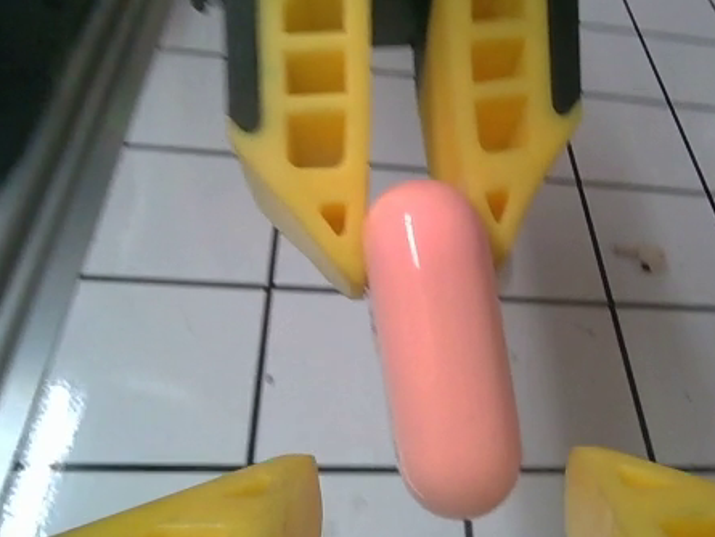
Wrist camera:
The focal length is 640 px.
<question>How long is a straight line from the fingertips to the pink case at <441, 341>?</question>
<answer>That's about 21 mm.</answer>
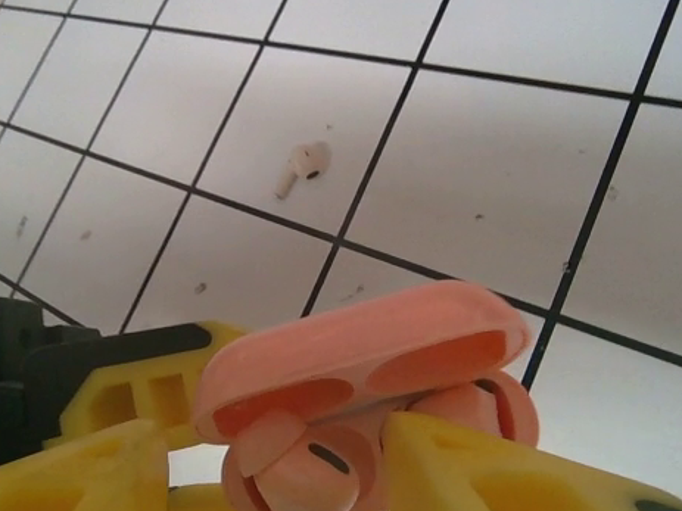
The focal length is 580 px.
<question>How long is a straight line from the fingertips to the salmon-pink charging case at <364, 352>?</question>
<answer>That's about 21 mm.</answer>
